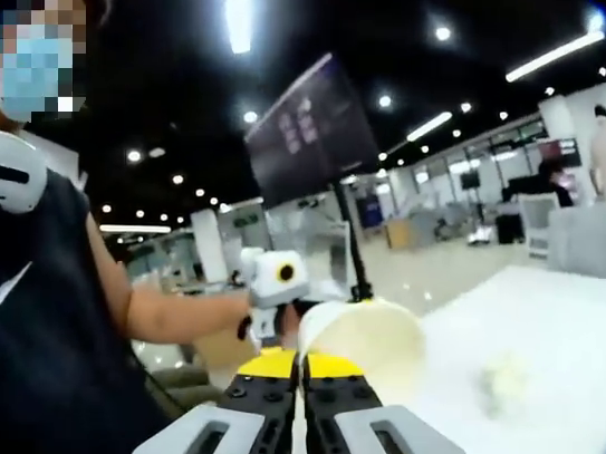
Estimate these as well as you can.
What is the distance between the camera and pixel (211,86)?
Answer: The range from the camera to pixel (211,86) is 2043 millimetres.
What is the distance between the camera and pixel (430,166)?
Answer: The range from the camera to pixel (430,166) is 5160 millimetres.
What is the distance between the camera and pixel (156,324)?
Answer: The range from the camera to pixel (156,324) is 323 millimetres.
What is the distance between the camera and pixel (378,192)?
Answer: The range from the camera to pixel (378,192) is 5897 millimetres.
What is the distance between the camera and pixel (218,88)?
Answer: The range from the camera to pixel (218,88) is 2117 millimetres.
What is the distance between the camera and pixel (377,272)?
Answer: The range from the camera to pixel (377,272) is 4310 millimetres.
